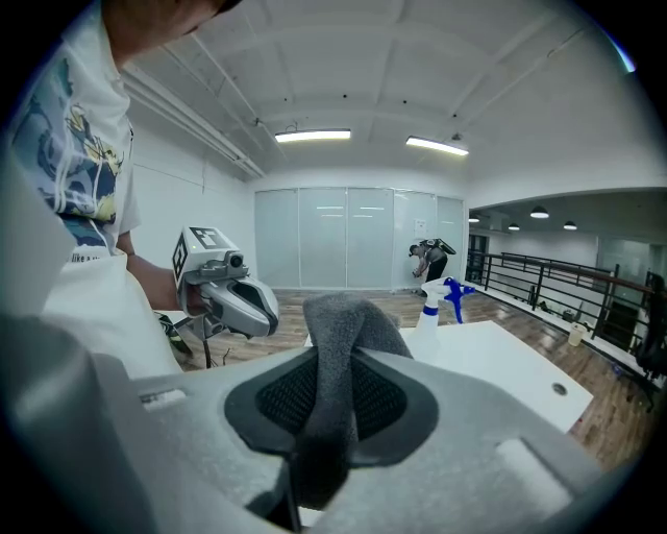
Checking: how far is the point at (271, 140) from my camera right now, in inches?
107.8 inches or so.

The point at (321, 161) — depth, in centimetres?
Estimated at 316.5 centimetres.

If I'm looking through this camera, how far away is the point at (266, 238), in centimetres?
345.2 centimetres, roughly.

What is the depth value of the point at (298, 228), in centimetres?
The point at (298, 228) sits about 341.1 centimetres away.

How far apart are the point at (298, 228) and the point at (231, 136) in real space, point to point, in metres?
Just about 2.377 metres.

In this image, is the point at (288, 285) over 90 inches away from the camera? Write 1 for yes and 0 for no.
1

